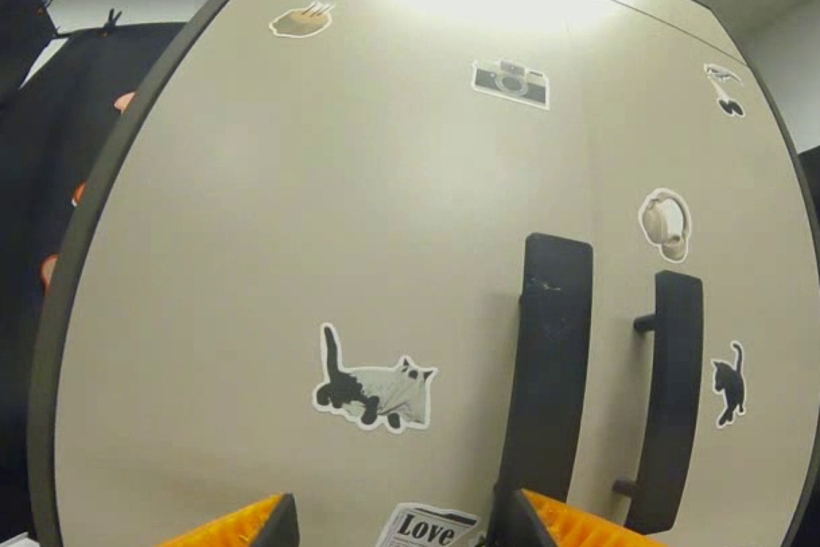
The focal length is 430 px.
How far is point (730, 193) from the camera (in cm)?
22.1
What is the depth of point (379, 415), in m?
0.164
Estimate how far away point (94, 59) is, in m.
0.644
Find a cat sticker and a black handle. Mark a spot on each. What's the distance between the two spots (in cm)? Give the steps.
Cat sticker: pixel (376, 395), depth: about 16.6 cm
Black handle: pixel (544, 334), depth: about 14.9 cm
Offset across the image: about 6.8 cm
Depth offset = 16.6 - 14.9 = 1.7 cm
Straight-line distance = sqrt(offset across the image^2 + depth offset^2) = sqrt(6.8^2 + 1.7^2) = 7.0 cm
